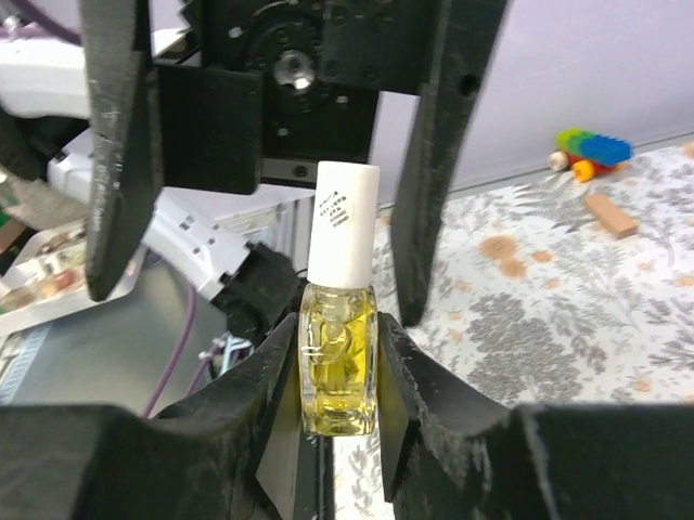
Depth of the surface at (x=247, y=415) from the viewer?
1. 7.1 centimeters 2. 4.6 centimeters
1

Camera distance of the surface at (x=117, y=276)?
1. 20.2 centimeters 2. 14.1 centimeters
2

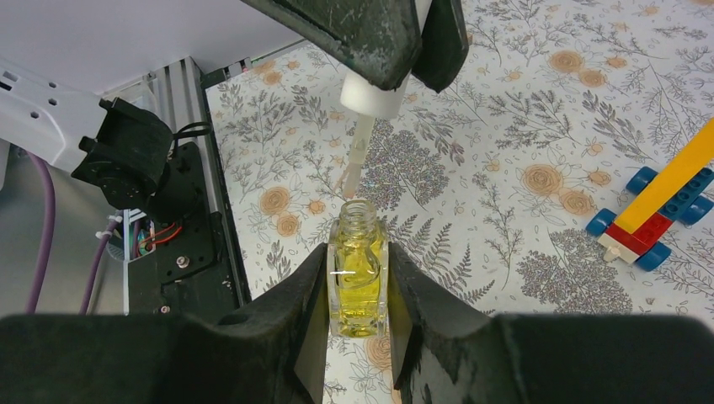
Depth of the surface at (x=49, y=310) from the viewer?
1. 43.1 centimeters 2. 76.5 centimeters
1

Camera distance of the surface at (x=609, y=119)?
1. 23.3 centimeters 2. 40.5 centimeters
2

